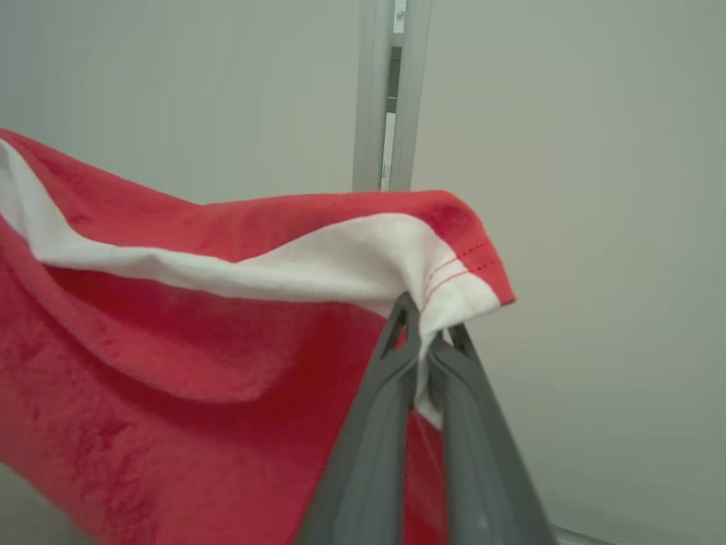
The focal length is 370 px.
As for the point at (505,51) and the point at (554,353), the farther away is the point at (554,353).
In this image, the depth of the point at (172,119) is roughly 59.8 cm.
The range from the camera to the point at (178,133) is 60.1 cm.
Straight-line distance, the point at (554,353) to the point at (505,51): 37.6 cm.
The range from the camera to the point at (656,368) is 42.6 cm.
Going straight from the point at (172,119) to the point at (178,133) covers 2.3 cm.
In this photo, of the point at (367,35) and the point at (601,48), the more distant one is the point at (367,35).
